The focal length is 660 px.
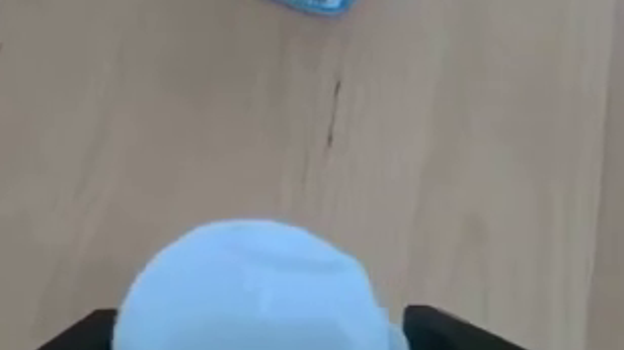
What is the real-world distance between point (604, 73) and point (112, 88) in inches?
5.57

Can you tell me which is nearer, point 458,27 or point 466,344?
point 466,344

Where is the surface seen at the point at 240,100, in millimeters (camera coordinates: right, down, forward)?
(-22, -21, 191)

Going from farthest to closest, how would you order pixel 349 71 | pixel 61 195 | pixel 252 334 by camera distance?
pixel 349 71 → pixel 61 195 → pixel 252 334

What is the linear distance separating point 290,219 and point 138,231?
0.042 metres

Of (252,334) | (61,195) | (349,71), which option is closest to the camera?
(252,334)

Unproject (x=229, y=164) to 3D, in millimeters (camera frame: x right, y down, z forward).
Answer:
(-24, -3, 184)

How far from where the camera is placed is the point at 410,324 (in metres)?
0.109

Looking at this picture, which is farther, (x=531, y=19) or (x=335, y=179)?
(x=531, y=19)

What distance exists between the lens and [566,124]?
19.7 centimetres

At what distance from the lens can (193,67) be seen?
0.636 ft

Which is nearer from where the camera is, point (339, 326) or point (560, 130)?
point (339, 326)

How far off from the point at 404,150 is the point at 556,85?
48 mm

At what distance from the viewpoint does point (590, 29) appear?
0.208 m

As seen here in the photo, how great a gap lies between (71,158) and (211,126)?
0.041m

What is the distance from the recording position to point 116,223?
0.175 meters

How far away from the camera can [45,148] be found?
181mm

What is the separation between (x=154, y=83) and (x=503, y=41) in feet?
0.336

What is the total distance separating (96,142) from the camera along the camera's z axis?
0.601ft

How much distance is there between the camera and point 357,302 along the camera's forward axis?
92mm

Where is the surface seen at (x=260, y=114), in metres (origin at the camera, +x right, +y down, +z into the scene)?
(-0.016, -0.017, 0.190)

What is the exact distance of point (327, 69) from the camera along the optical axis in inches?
7.76

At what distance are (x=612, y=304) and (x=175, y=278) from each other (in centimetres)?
13.3
